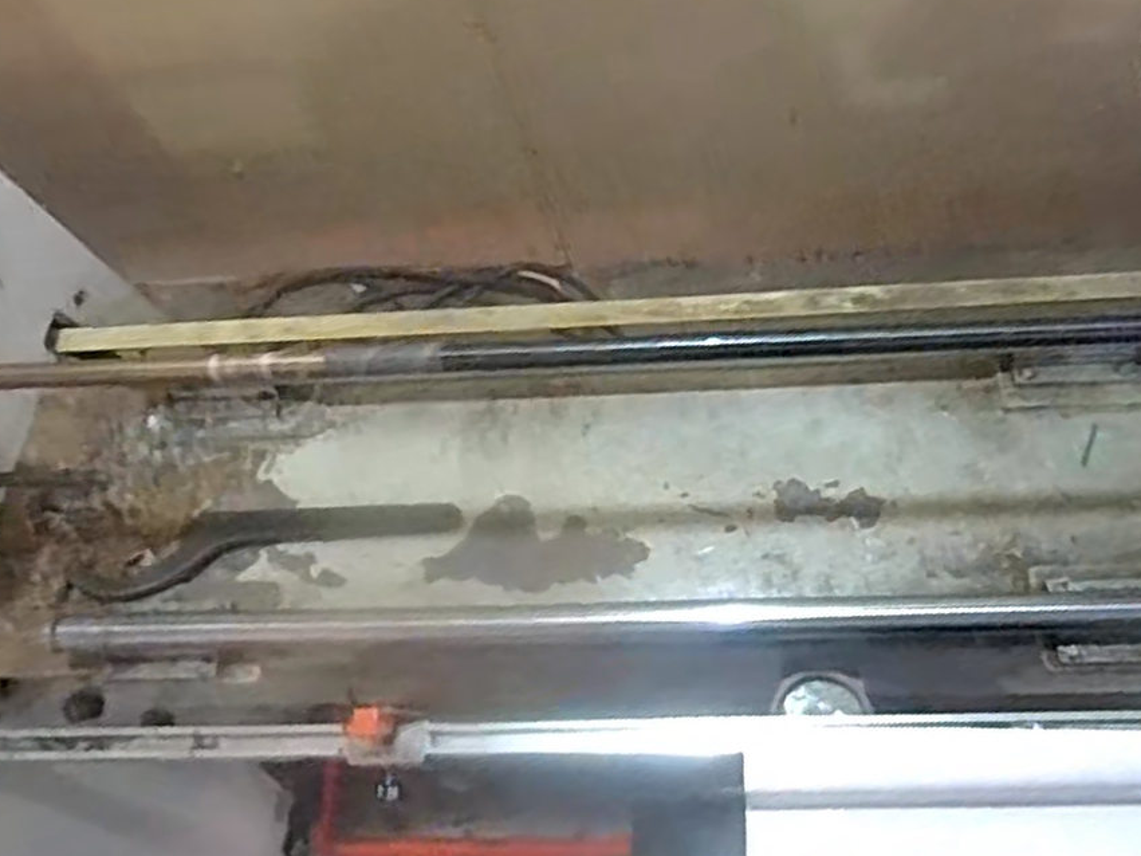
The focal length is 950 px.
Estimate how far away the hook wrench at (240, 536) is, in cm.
81.1
